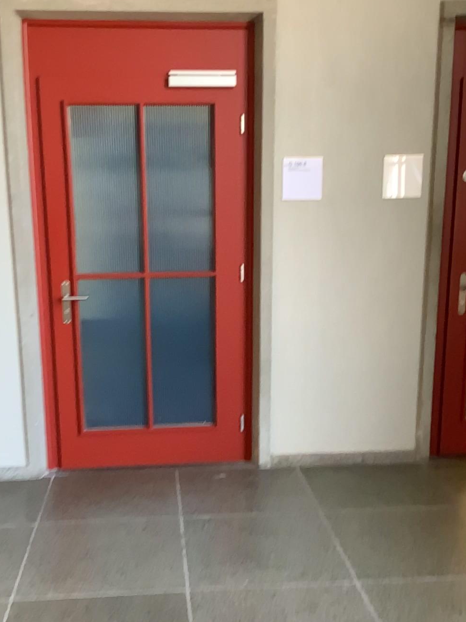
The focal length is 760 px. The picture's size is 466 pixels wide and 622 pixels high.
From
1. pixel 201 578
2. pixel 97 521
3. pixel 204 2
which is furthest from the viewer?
pixel 204 2

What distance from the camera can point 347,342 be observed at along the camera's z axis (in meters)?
4.27

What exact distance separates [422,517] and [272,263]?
1.51 metres

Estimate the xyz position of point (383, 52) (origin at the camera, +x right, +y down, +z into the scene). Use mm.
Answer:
(775, -1332, 4046)

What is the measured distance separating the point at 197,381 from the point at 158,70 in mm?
1673

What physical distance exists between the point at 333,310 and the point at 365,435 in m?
0.77

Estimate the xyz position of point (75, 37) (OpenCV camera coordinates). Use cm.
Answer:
(-80, -138, 392)

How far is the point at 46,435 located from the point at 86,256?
1019 millimetres

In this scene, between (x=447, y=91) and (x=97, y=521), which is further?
(x=447, y=91)

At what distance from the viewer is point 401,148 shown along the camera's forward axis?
413 centimetres

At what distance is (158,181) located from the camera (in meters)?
4.09

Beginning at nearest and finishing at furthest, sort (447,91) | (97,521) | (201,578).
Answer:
(201,578) < (97,521) < (447,91)

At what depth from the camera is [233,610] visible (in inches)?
111

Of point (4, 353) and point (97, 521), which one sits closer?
point (97, 521)

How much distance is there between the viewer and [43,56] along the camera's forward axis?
391cm

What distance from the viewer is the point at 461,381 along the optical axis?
14.8 ft

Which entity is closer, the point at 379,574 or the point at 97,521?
the point at 379,574

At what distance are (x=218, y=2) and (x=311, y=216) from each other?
1.17m

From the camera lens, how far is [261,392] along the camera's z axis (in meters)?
4.23

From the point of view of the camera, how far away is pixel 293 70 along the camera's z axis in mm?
3994

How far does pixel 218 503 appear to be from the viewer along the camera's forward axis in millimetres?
3816

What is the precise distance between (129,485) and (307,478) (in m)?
0.98

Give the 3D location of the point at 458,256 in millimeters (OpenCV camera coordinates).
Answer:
(1260, -302, 4320)
